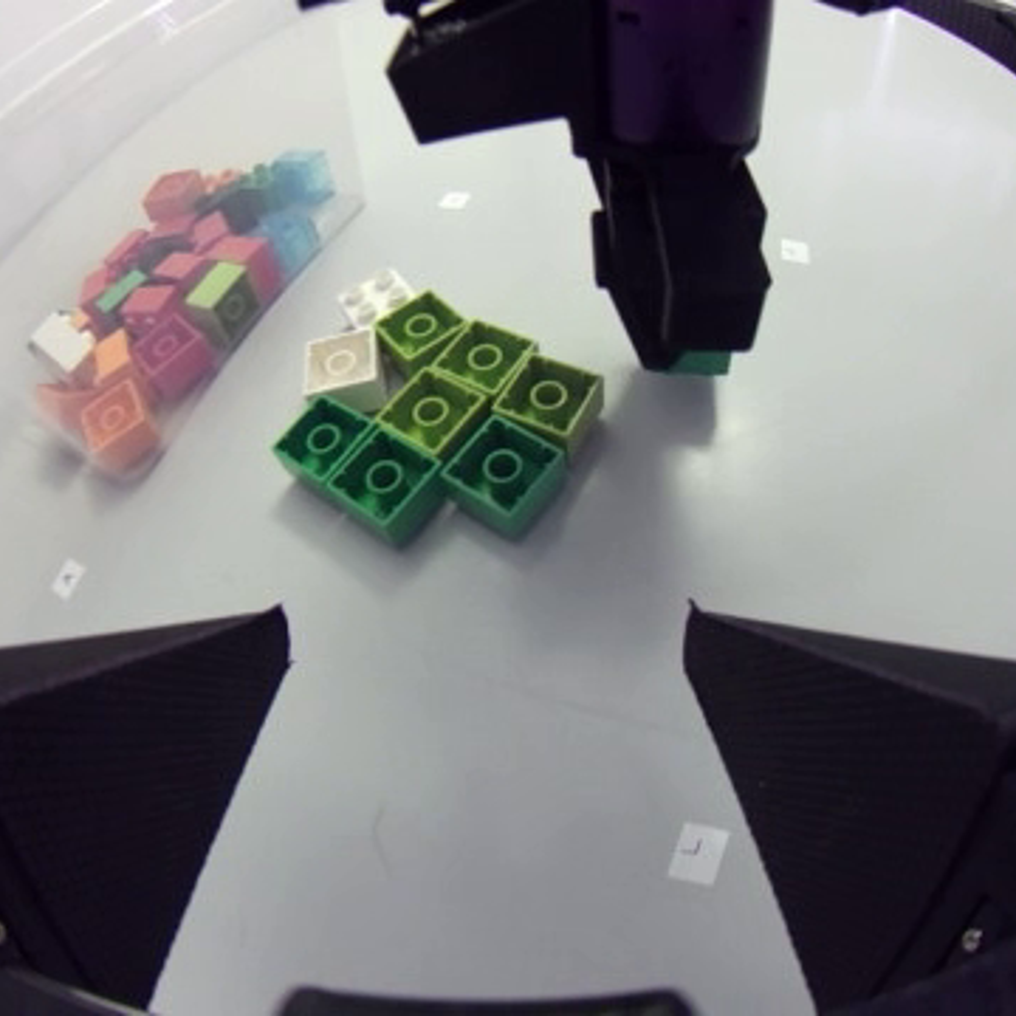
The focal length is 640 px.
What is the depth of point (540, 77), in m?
0.141
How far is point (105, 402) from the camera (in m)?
0.241
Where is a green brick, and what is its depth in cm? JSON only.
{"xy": [506, 469], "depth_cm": 23.0}
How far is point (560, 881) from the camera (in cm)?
16.3
